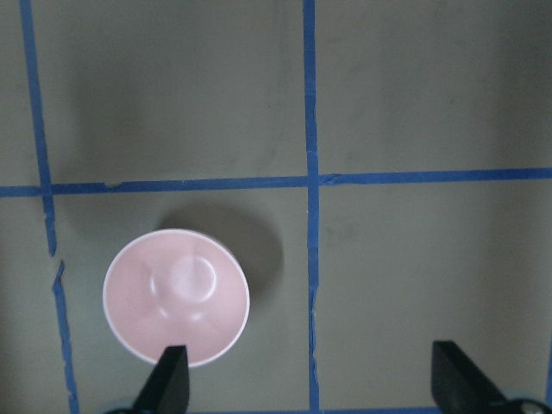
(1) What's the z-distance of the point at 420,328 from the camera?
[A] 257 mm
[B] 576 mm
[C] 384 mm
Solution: C
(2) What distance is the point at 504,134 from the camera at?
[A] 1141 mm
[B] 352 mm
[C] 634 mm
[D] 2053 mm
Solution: B
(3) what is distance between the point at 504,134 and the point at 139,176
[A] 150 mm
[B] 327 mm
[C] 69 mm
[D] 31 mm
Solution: B
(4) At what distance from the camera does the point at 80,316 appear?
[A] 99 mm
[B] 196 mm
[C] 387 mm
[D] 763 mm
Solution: C
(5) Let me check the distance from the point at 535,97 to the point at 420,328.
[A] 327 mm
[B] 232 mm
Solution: B
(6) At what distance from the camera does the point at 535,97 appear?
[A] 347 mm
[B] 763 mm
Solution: A
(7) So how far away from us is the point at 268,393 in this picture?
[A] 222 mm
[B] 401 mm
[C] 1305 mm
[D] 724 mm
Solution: B
